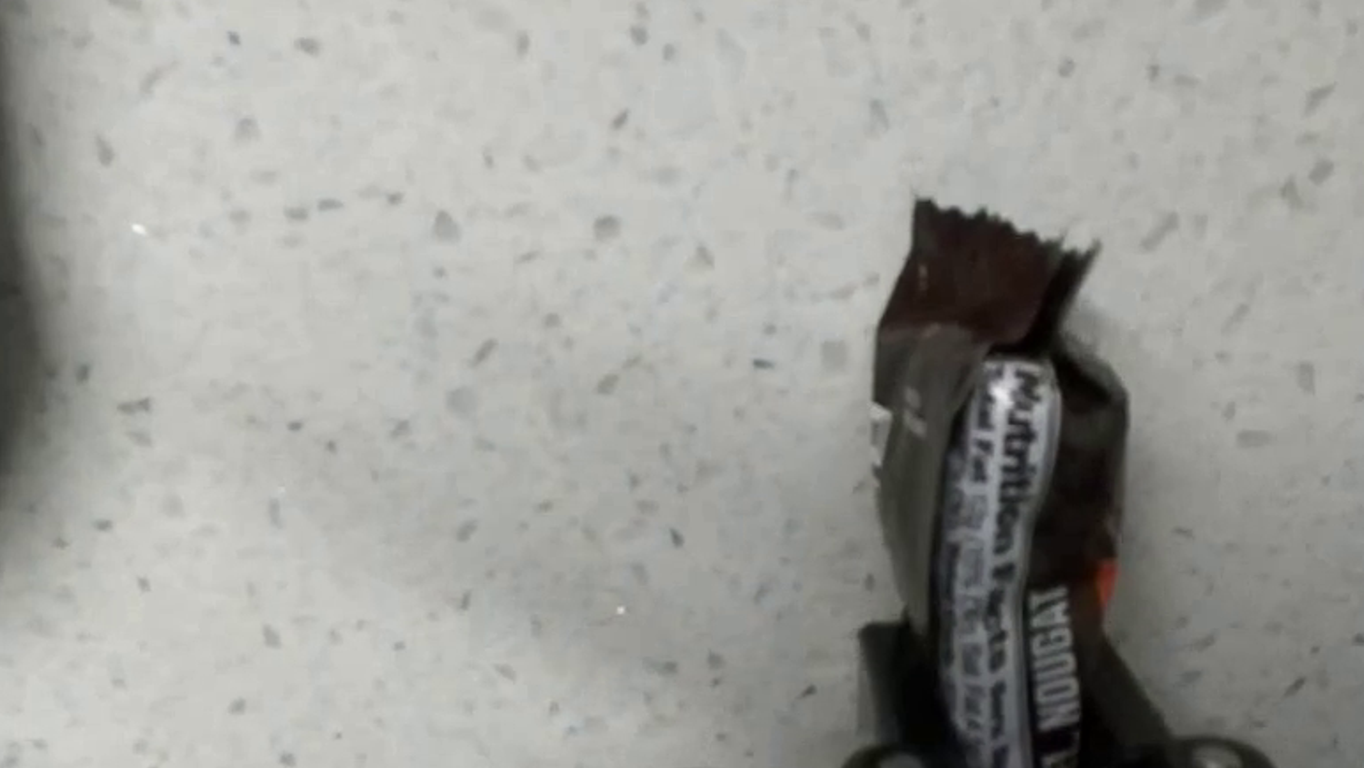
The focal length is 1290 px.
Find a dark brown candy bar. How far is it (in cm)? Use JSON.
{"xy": [1002, 414], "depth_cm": 12.6}
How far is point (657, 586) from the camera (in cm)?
17.4
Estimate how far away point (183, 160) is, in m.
0.152
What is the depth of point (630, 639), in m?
0.178
